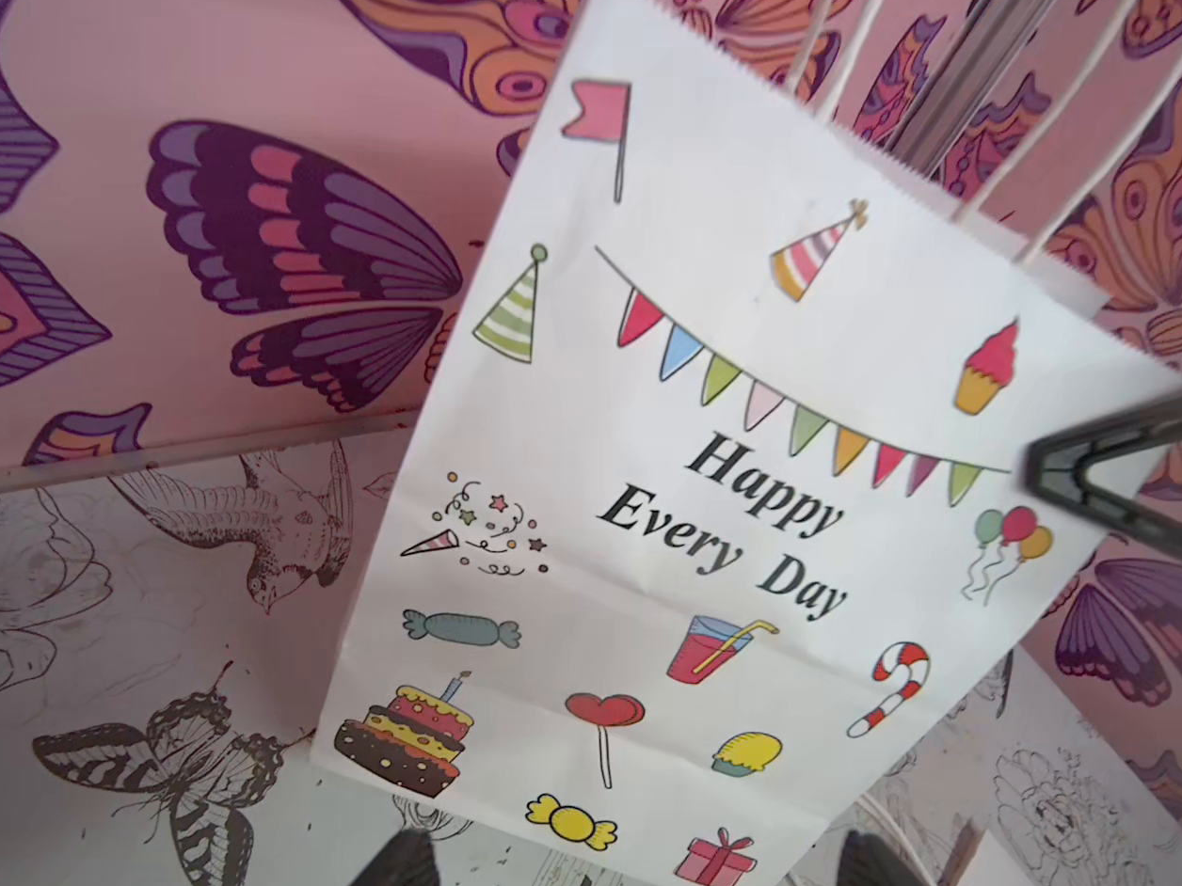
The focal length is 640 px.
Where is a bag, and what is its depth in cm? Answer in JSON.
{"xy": [713, 554], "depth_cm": 20.4}
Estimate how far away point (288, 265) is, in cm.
33.0
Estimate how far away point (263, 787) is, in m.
0.264
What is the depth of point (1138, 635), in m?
0.531
